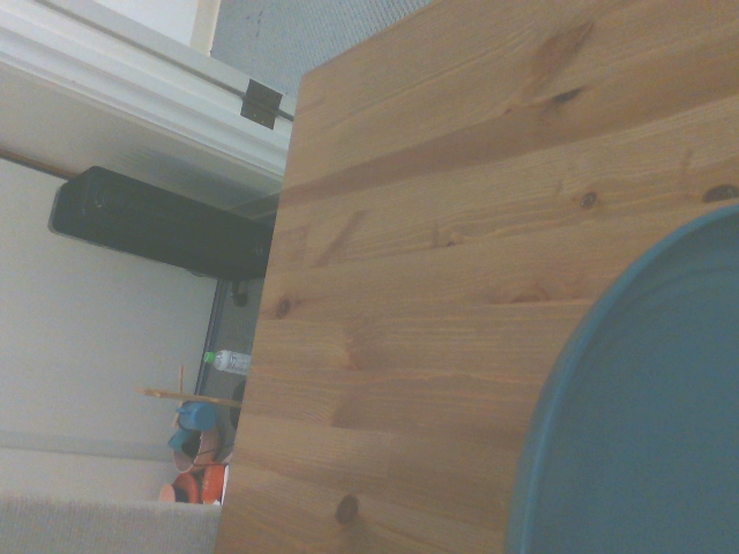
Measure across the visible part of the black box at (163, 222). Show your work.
Physical size ≈ 20.2 cm
Endpoints: (152, 259), (172, 193)
Apparent size = √((172 - 152)² + (259 - 193)²) = 69 px
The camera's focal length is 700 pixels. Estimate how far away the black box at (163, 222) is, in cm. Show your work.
Distance = focal length · physical size / apparent size = 700 · 20.2 / 69 = 204.9 cm
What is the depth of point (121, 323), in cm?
226.2
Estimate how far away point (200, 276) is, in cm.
246.0
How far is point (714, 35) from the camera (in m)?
0.388
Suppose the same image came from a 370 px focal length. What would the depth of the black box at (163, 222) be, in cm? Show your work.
Distance = focal length · physical size / apparent size = 370 · 20.2 / 69 = 108.3 cm
